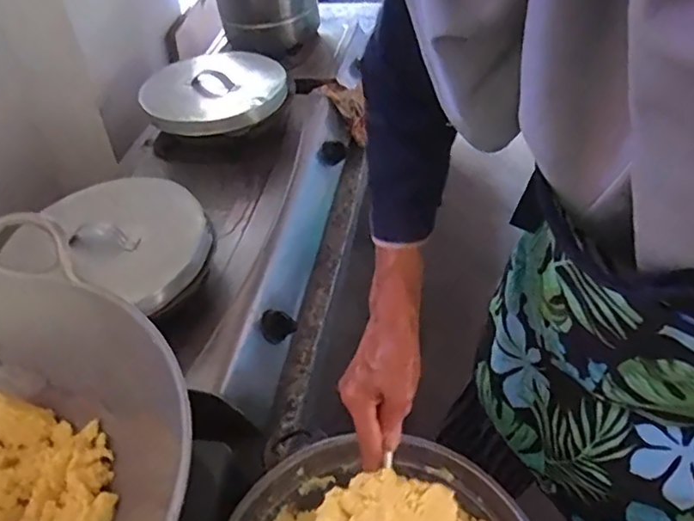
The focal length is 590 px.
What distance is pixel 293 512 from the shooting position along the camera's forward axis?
63.7cm

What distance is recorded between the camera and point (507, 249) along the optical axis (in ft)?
4.809

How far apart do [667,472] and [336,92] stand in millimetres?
874

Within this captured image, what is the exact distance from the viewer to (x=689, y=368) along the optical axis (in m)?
0.438

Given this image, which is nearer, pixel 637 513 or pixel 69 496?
pixel 69 496

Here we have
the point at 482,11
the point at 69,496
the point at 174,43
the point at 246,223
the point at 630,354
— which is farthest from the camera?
the point at 174,43

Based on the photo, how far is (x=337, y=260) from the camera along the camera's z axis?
3.283 feet

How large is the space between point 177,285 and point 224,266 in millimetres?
126

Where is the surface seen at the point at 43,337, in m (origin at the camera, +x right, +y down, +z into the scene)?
(-0.351, 0.089, 0.677)

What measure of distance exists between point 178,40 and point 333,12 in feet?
1.490

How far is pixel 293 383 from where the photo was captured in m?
0.824

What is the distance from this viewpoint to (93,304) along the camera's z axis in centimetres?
71.1

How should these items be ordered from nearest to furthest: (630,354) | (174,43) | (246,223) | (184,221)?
(630,354) < (184,221) < (246,223) < (174,43)

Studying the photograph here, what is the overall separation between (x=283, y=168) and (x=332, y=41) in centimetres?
46.2

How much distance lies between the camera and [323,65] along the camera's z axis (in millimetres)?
1268

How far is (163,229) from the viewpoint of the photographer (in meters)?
0.742

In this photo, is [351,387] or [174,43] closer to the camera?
[351,387]

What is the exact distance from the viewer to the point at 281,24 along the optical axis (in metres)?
1.204

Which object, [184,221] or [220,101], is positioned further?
[220,101]

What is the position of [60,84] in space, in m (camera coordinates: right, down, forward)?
(-0.501, -0.307, 1.024)

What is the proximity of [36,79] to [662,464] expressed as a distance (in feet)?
3.426

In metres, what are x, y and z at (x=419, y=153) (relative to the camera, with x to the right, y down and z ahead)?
(0.057, -0.083, 0.456)

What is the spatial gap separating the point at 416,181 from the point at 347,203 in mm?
615
